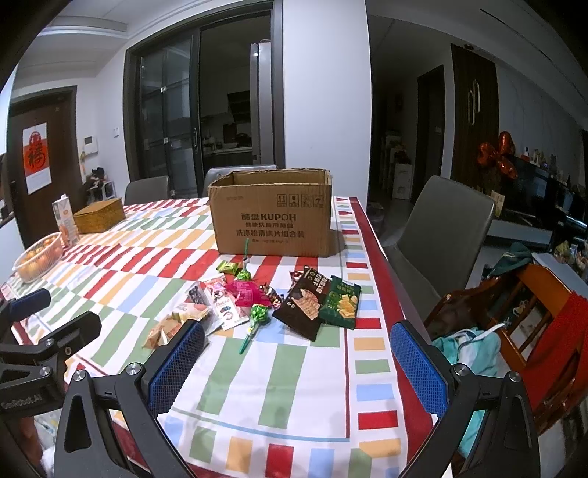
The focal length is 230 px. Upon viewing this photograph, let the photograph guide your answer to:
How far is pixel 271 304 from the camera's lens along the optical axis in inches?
12.83

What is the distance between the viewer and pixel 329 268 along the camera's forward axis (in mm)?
416

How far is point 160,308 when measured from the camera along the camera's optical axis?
1.032 feet

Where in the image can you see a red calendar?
(36, 157)

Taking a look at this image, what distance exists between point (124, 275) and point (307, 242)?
1.342 feet

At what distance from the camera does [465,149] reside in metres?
1.763

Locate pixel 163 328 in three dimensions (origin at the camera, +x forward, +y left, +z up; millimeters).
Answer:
(234, 165, -93)

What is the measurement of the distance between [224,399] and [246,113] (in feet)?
13.034

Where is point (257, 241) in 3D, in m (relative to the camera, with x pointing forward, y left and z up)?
(0.441, 0.079, 0.023)

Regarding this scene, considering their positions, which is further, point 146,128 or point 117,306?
point 146,128

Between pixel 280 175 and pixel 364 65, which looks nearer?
pixel 280 175

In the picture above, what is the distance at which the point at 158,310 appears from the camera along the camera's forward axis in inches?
12.20

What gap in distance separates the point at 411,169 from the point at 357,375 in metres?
3.657

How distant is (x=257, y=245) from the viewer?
447 millimetres

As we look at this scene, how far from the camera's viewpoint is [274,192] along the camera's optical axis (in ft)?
1.254

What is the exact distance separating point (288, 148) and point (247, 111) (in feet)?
8.148

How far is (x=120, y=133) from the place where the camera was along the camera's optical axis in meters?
1.450

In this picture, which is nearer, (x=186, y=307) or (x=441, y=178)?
(x=186, y=307)
